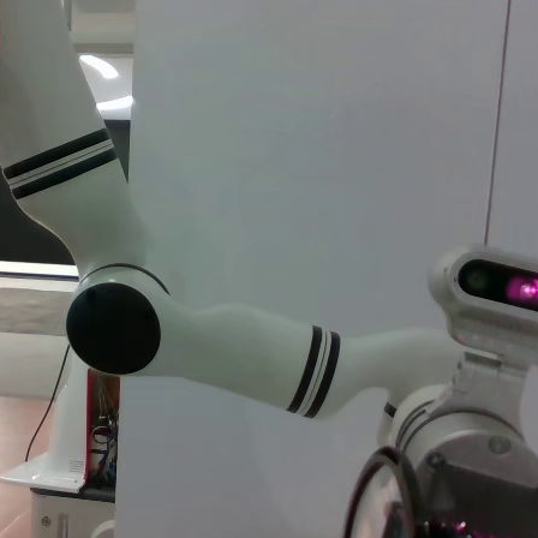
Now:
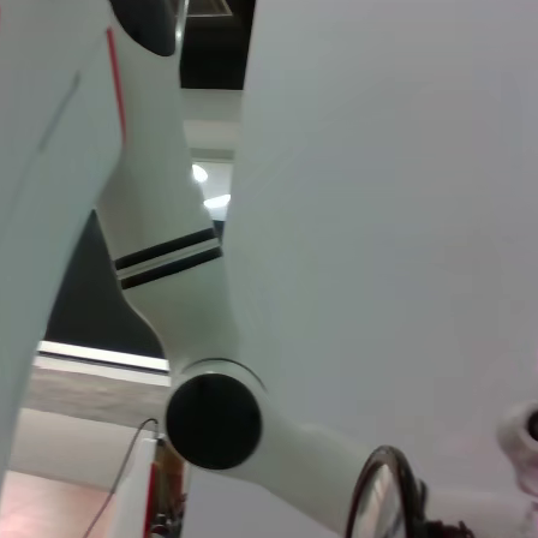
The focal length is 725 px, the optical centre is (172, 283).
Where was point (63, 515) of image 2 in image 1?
[6, 428]
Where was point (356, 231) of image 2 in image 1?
[259, 118]
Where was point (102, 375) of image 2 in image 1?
[31, 288]
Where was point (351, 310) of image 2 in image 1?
[260, 199]
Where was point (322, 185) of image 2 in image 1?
[222, 73]
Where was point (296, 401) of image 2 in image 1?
[214, 295]
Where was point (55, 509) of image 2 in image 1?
out of view
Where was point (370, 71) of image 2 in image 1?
out of view
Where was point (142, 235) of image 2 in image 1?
[30, 142]
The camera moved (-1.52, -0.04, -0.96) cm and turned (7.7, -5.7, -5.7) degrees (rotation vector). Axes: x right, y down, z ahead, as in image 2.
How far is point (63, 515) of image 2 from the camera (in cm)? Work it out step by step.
Match in image 1: (6, 428)
Lens distortion: small
Corrected for the turn = (6, 428) rotated by (-7.7, 5.7, 5.7) degrees = (57, 515)
Disparity in x = 57 - 63 = -6 px, too small to triangulate
Depth by eye ≈ 249.9 cm
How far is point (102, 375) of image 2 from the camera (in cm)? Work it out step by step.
Match in image 1: (31, 288)
Lens distortion: small
Corrected for the turn = (31, 288) rotated by (-7.7, 5.7, 5.7) degrees = (99, 375)
Disparity in x = 99 - 102 = -3 px, too small to triangulate
Depth by eye ≈ 343.0 cm
